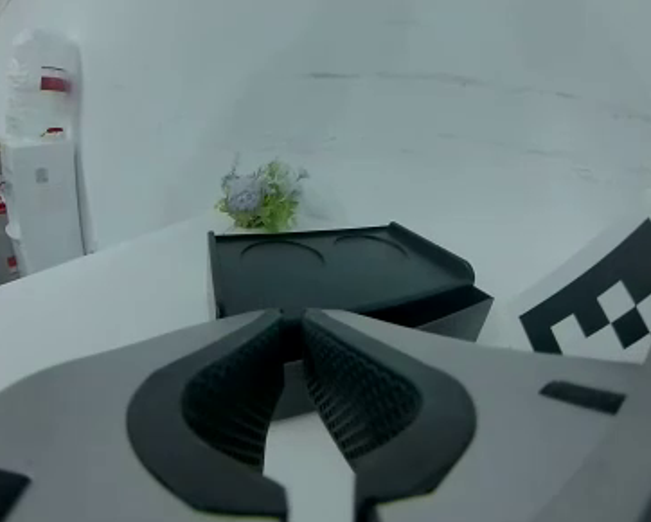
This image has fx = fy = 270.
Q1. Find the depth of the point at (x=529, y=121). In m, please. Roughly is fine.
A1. 0.38

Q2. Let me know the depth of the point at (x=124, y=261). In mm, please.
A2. 317

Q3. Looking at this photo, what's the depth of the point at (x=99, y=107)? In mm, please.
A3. 680

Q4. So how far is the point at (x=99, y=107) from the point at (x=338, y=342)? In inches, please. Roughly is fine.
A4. 46

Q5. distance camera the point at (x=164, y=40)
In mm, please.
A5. 502

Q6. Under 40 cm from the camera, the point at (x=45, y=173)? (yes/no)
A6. no

